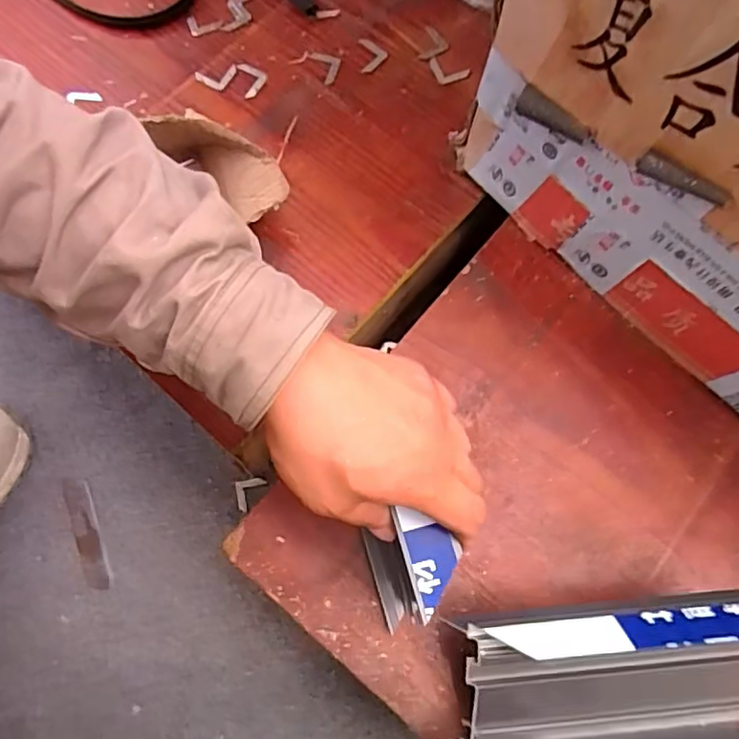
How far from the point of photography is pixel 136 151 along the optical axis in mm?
274

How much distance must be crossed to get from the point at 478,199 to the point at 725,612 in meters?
0.348

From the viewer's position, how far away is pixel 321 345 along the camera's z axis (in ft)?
0.938

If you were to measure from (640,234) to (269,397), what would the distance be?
0.956 ft

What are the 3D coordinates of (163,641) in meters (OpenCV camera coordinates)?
(-0.196, 0.258, 0.544)

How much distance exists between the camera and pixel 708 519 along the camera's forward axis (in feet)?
1.476

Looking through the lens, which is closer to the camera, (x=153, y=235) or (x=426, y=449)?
(x=153, y=235)

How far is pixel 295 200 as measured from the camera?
509mm

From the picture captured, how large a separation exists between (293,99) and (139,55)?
15.5 cm

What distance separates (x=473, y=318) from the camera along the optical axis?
48.2 cm

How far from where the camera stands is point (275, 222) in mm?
504

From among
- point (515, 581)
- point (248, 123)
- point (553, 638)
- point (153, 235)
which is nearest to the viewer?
point (153, 235)

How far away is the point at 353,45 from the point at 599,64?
0.283 metres

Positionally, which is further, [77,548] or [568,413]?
[77,548]

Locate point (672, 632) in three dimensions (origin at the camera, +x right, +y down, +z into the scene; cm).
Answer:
(17.0, 14.9, 34.4)

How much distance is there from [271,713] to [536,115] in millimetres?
540

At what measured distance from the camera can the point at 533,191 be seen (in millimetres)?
473

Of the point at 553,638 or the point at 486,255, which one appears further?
the point at 486,255

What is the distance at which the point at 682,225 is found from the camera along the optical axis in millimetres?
391

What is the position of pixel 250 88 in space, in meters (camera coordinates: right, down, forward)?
(-0.107, -0.250, 0.535)

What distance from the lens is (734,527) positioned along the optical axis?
0.451 metres

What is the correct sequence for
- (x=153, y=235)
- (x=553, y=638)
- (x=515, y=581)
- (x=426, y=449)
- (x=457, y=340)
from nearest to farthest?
(x=153, y=235)
(x=426, y=449)
(x=553, y=638)
(x=515, y=581)
(x=457, y=340)

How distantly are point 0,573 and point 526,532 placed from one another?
19.39 inches
